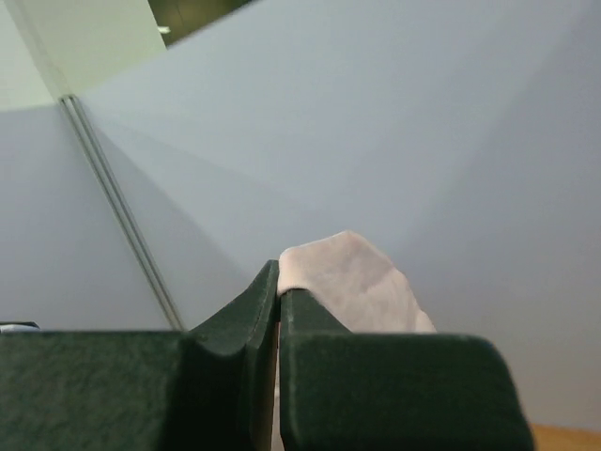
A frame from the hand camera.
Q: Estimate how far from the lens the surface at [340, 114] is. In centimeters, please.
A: 64.9 cm.
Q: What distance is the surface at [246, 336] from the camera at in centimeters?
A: 7.4 cm.
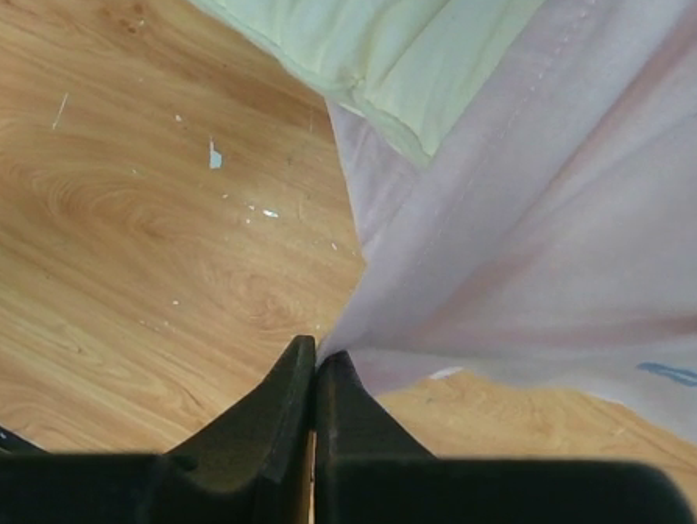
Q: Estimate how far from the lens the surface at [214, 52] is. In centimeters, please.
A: 31.1 cm.
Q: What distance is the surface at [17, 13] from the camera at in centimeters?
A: 32.8 cm.
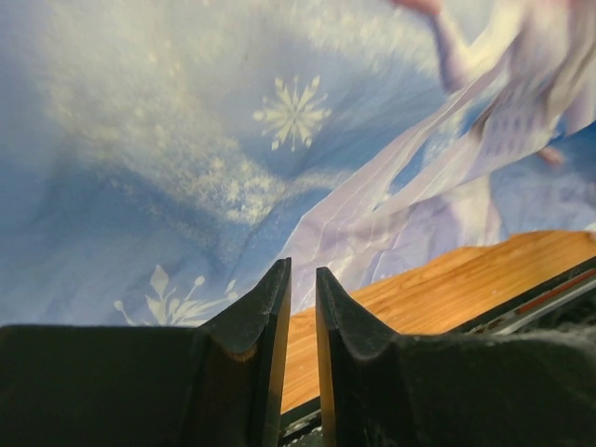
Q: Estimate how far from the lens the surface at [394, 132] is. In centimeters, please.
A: 25.3 cm.
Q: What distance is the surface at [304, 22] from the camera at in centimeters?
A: 17.3 cm.
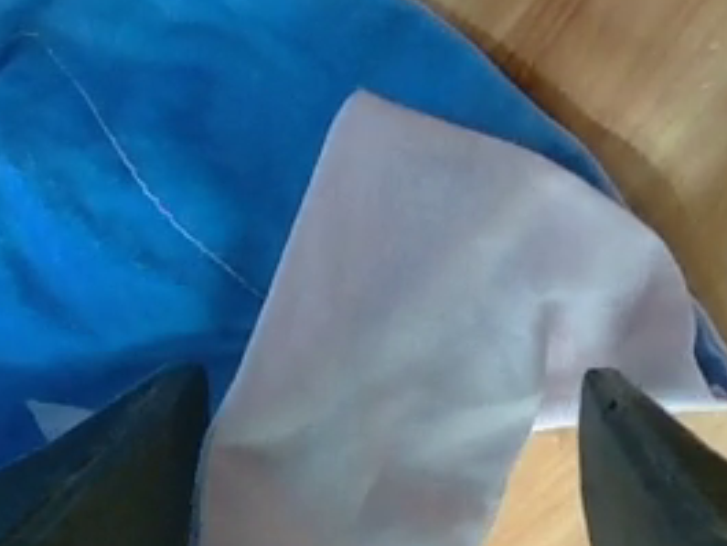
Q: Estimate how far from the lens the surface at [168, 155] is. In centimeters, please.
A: 14.7 cm.
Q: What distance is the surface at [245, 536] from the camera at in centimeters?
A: 14.6 cm.
